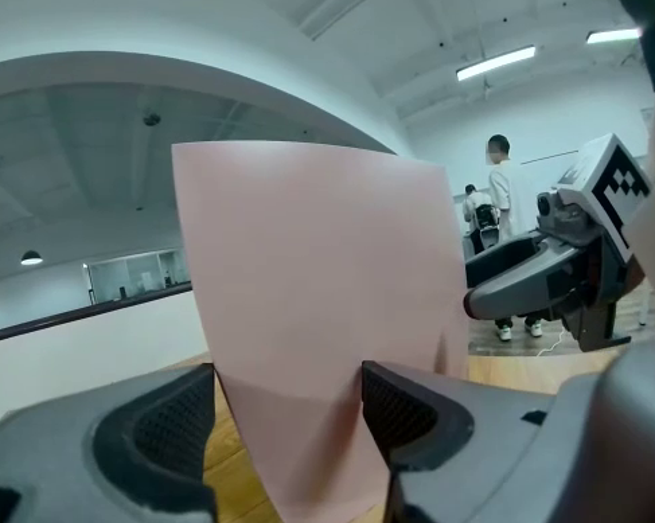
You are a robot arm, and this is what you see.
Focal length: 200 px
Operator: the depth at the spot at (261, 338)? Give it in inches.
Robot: 2.9 inches, roughly.
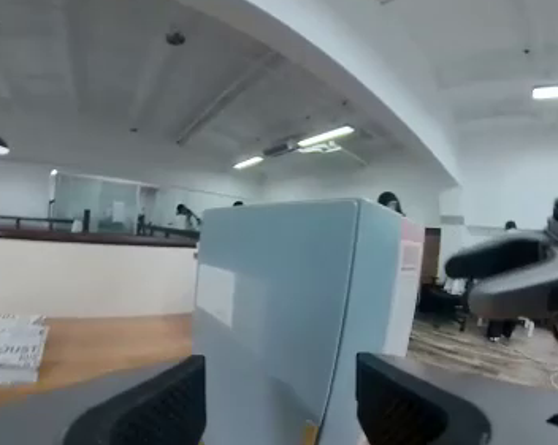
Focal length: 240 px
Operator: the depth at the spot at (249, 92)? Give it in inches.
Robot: 147.3 inches, roughly.
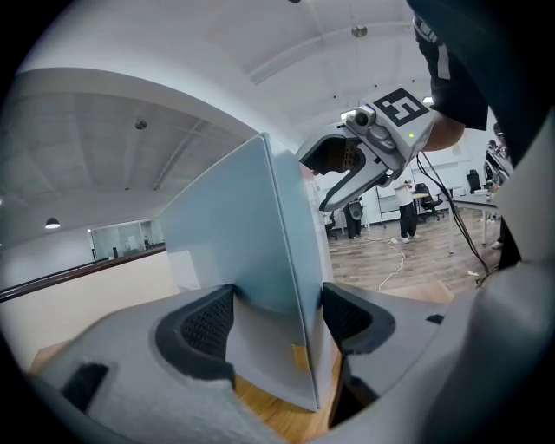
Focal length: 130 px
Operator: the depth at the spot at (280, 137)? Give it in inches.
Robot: 85.8 inches, roughly.
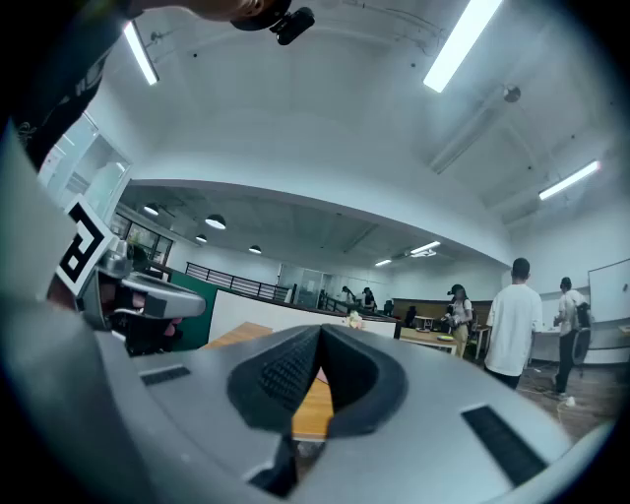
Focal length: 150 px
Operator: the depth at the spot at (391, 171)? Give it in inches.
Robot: 73.9 inches, roughly.
